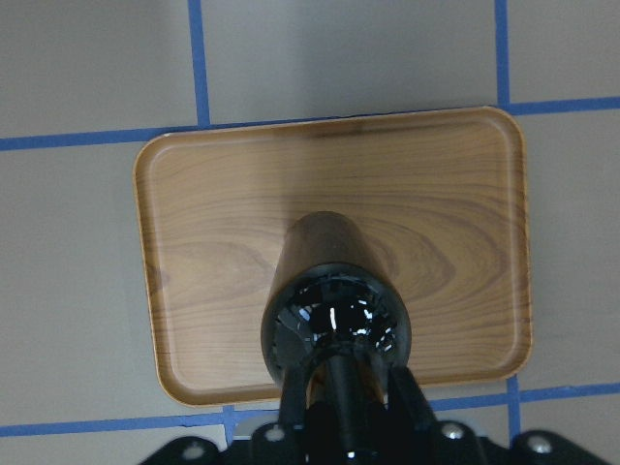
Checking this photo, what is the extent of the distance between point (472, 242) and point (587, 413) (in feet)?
0.606

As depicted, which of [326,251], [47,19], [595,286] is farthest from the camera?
[595,286]

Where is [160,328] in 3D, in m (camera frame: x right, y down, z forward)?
(-0.128, 0.081, 0.374)

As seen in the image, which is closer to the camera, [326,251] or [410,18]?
[326,251]

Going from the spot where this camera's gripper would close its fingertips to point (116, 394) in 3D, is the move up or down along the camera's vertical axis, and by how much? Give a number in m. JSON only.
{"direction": "down", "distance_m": 0.081}

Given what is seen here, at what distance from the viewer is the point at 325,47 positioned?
1.179 feet

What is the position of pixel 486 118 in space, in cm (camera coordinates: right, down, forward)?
(13.9, -9.1, 36.2)

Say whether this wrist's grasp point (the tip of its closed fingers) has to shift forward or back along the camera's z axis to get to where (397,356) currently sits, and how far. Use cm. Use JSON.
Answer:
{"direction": "forward", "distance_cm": 4.2}

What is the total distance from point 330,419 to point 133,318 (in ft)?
0.934

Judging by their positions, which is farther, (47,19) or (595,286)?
(595,286)

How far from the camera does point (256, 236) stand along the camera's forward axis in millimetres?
369

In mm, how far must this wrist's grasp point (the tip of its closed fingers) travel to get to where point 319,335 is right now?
36

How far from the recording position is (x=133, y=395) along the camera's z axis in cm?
38.2

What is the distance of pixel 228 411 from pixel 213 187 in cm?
19.1

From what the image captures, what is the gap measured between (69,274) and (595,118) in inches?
17.85

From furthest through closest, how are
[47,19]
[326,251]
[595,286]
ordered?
[595,286], [47,19], [326,251]

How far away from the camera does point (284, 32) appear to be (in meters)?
0.358

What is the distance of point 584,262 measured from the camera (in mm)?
377

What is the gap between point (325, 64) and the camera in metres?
0.360

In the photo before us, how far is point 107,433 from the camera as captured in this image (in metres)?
0.385

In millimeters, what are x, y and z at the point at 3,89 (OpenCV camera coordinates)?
(-250, -115, 358)

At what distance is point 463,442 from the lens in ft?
0.361

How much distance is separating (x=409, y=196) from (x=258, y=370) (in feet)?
0.635

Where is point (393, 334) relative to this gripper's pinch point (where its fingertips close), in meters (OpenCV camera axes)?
(0.024, -0.012, 0.041)

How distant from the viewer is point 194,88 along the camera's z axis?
1.183ft

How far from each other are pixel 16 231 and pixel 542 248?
1.435 feet
